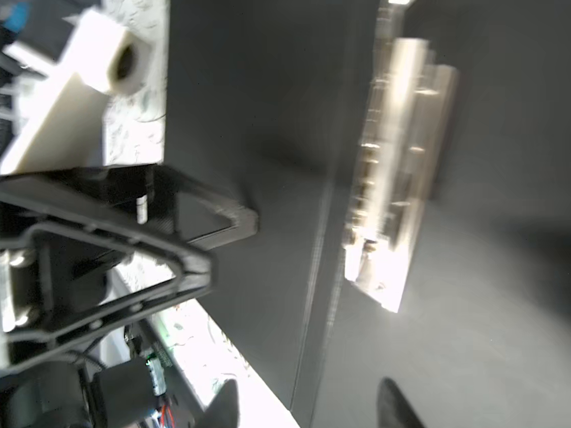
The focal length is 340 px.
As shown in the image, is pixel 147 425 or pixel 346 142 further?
pixel 147 425

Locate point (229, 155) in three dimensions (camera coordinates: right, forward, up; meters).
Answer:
(-0.041, 0.256, 0.041)

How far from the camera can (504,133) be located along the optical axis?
0.114 m

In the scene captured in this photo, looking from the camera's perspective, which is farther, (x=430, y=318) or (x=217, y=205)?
(x=217, y=205)

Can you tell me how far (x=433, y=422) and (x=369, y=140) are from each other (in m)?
0.121

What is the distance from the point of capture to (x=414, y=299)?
14.9 centimetres

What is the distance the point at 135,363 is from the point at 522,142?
1.349 feet

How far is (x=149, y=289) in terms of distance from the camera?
0.141m

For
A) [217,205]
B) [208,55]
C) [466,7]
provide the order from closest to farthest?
[466,7] < [217,205] < [208,55]

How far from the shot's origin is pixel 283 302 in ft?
0.727

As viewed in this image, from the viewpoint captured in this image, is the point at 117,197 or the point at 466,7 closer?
the point at 466,7

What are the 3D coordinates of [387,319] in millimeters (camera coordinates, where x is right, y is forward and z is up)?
(49, 161, -47)

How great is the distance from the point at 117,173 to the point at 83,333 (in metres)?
0.091

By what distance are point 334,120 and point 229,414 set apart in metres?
0.134

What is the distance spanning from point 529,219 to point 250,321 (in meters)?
0.193

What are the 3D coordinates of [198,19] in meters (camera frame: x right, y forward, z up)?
(-0.069, 0.275, 0.146)

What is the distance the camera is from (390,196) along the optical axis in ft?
0.500

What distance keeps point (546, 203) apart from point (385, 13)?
0.319 feet

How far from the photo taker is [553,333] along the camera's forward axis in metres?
0.109

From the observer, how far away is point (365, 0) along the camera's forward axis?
0.498 feet

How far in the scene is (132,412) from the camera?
36.8 centimetres

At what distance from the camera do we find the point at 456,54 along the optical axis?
123mm

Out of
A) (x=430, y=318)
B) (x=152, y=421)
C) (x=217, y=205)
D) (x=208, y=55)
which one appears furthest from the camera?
(x=152, y=421)
